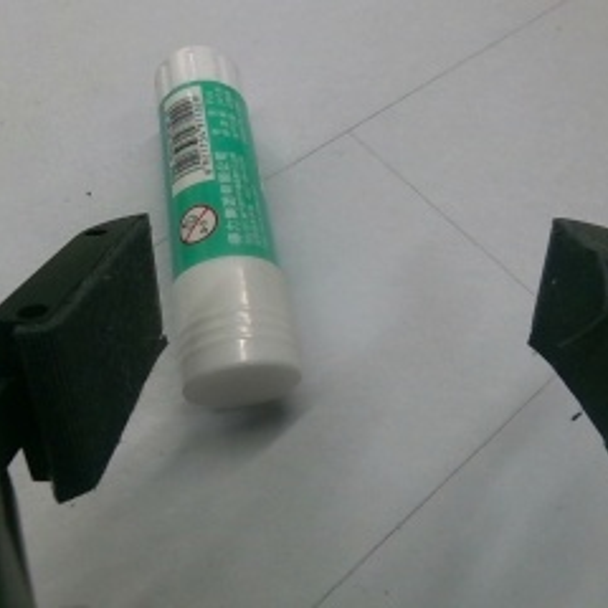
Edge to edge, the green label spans 2.2 centimetres.
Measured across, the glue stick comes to 2.2 centimetres.
